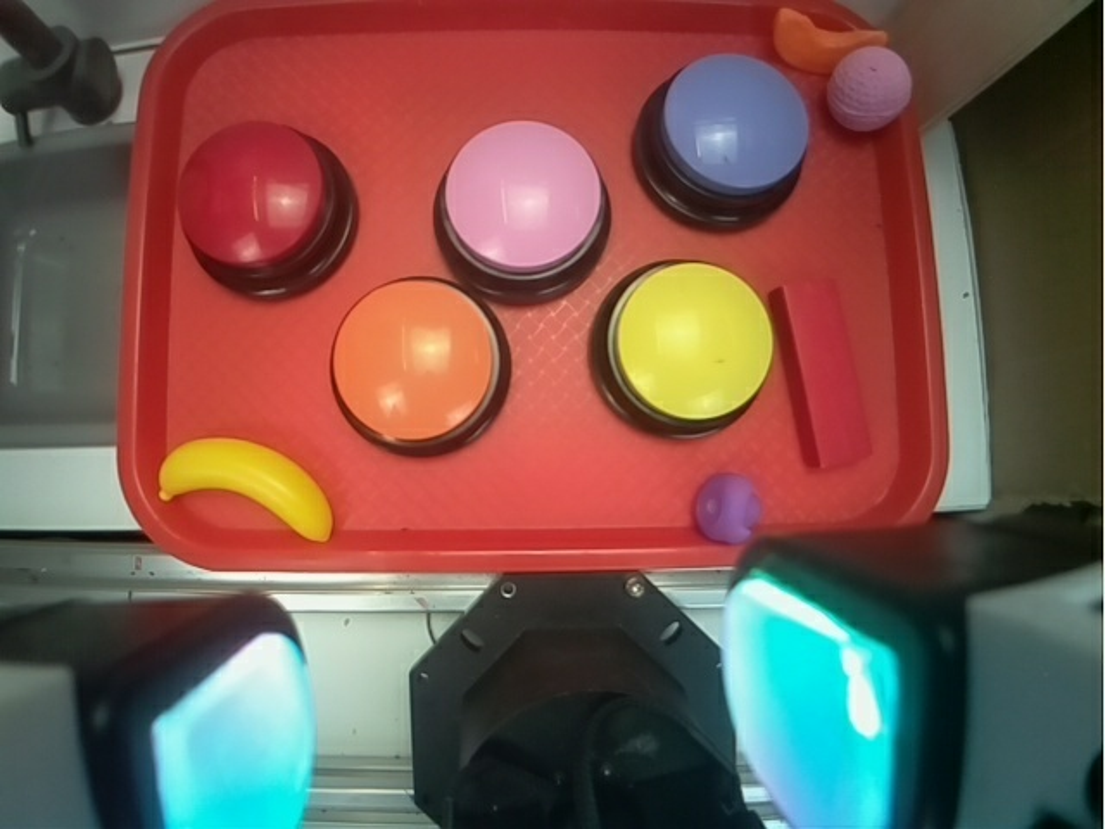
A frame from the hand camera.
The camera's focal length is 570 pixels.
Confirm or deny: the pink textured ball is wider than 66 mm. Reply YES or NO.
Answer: NO
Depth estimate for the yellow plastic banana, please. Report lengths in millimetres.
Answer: The yellow plastic banana sits 262 mm from the camera.
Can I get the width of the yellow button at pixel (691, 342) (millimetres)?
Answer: Side to side, the width of the yellow button at pixel (691, 342) is about 73 mm.
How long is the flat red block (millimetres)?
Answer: The length of the flat red block is about 91 mm.
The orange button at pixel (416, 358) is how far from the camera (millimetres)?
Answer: Measured from the camera, the orange button at pixel (416, 358) is 248 mm away.
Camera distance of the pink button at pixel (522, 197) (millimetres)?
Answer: The distance from the camera to the pink button at pixel (522, 197) comes out to 256 mm.
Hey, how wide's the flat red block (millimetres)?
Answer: The true width of the flat red block is 34 mm.
